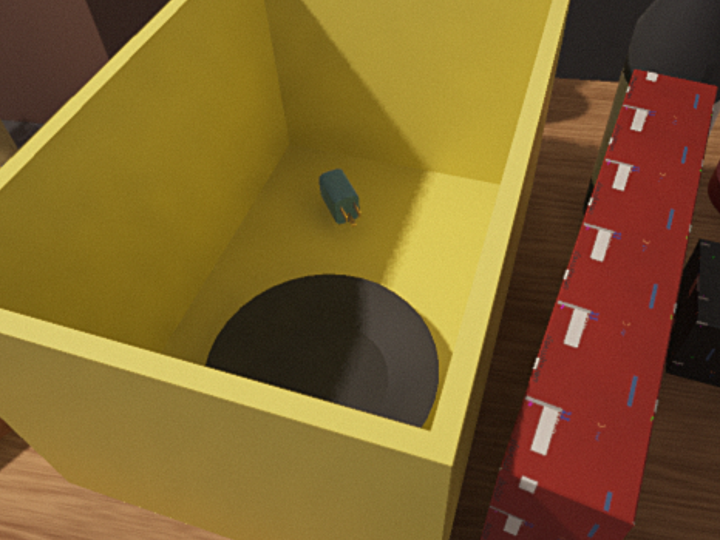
In this image, the depth of the charger at pixel <340, 196> is roughly 57.4 centimeters.
In this image, the depth of the box at pixel <600, 360> is roughly 27.9 centimeters.
The spot at <408, 178> has a depth from the camera of 63.1 centimeters.
Measured from the camera, the spot at <240, 246> sits behind the spot at <675, 349> by 11.4 centimeters.
Looking at the spot at <683, 429> and the spot at <456, 178>, what sits nearer the lens is the spot at <683, 429>.
The camera is separated from the spot at <240, 96> by 54.6 centimeters.
